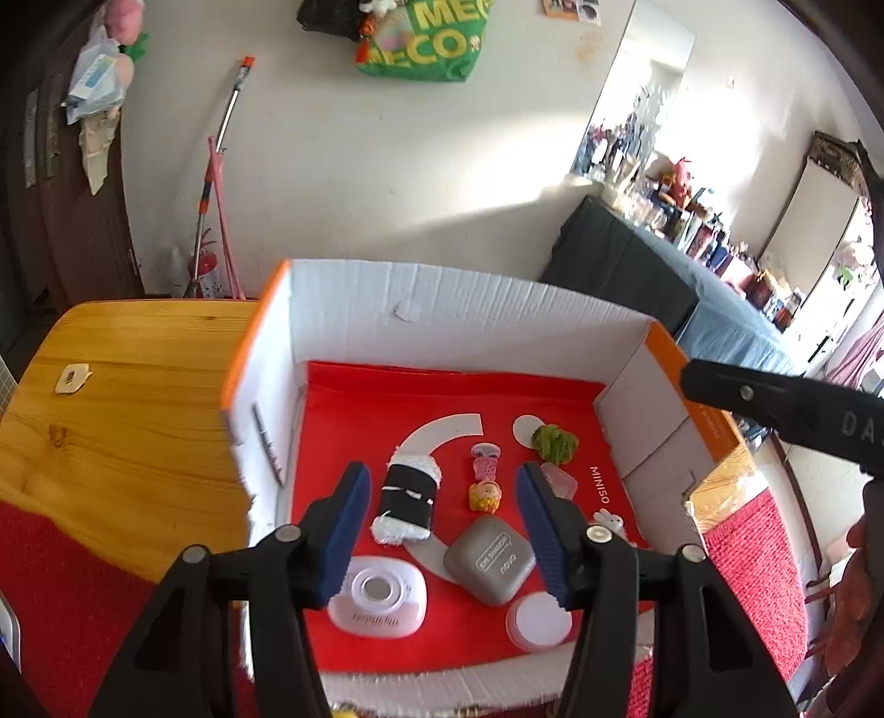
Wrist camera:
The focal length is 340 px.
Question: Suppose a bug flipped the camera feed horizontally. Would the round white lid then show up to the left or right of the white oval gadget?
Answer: left

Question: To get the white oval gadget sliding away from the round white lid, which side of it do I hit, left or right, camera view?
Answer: right

